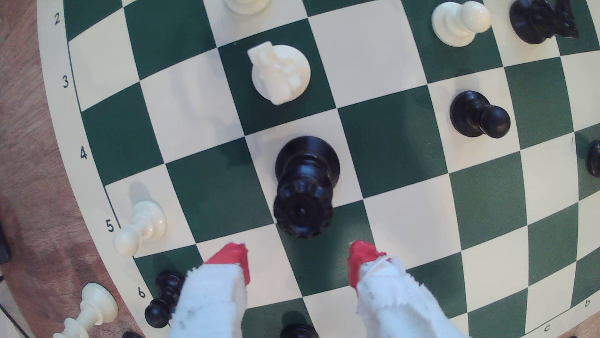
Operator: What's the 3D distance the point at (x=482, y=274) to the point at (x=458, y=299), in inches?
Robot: 0.6 in.
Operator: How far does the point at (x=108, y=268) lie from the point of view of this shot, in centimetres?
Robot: 16.4 cm.
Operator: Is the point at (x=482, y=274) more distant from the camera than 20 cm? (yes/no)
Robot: No.
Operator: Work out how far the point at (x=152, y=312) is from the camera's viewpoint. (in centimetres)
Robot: 13.7 cm.
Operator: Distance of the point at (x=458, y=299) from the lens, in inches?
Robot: 6.5 in.
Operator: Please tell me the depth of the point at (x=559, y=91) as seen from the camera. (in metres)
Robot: 0.139 m.
